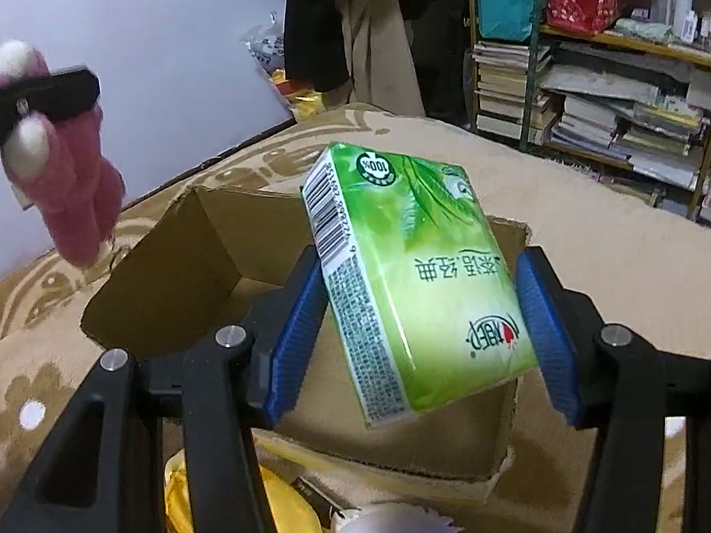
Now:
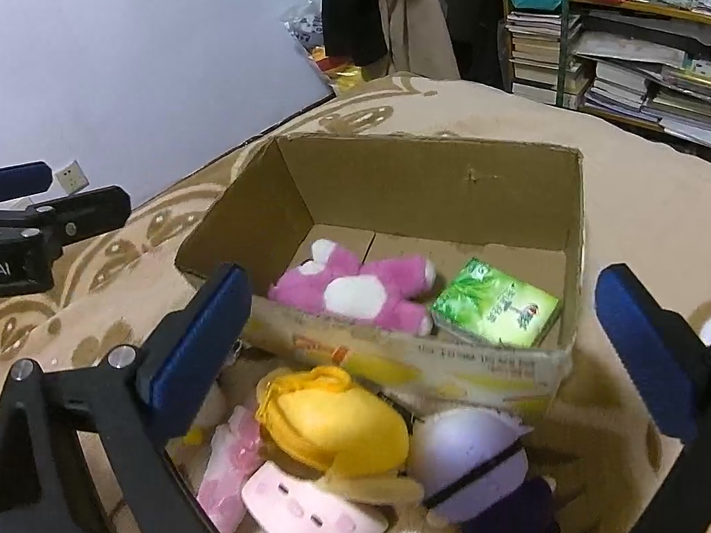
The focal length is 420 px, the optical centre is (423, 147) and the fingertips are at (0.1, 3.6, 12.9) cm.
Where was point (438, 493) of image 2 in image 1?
out of view
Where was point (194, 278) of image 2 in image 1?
[97, 344]
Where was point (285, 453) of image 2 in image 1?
out of view
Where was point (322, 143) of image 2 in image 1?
[245, 196]
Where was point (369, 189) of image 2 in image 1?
[295, 250]
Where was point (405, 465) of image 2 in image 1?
out of view
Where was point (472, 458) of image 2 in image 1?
out of view
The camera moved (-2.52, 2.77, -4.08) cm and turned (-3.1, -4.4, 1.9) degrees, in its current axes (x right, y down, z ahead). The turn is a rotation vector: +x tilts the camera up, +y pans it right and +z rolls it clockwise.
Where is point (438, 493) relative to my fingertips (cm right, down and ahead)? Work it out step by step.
In image 1: out of view, so can't triangulate
Estimated depth: about 16.5 cm
Right of the camera: about 0.8 cm
Down from the camera: about 18.3 cm
From the fingertips = (right, down, depth) - fingertips = (0.8, 18.3, 16.5) - (0.1, 3.6, 12.9) = (0.7, 14.7, 3.6) cm
Between the fingers? no
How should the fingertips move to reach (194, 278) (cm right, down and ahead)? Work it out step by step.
In image 1: (97, 344)
Lens distortion: too large to triangulate
Estimated depth: about 22.9 cm
Right of the camera: about -14.6 cm
Down from the camera: about 8.3 cm
From the fingertips = (right, down, depth) - fingertips = (-14.6, 8.3, 22.9) - (0.1, 3.6, 12.9) = (-14.7, 4.7, 10.0) cm
Between the fingers? no
